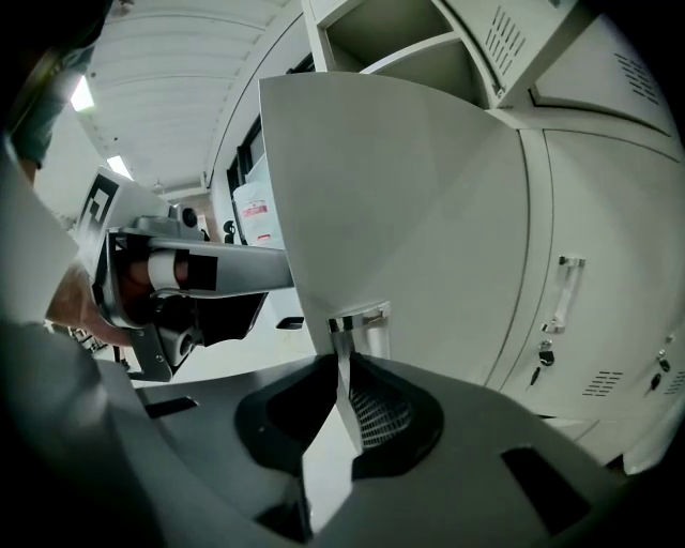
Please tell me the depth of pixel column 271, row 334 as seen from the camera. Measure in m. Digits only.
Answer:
1.230
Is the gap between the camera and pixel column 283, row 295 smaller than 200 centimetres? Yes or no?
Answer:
yes
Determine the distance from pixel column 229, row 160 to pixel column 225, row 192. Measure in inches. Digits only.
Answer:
26.1
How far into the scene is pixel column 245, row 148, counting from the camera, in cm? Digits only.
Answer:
203.2
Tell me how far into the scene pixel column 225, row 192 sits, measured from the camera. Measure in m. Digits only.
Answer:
2.662
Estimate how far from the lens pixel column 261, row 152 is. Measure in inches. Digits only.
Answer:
72.1
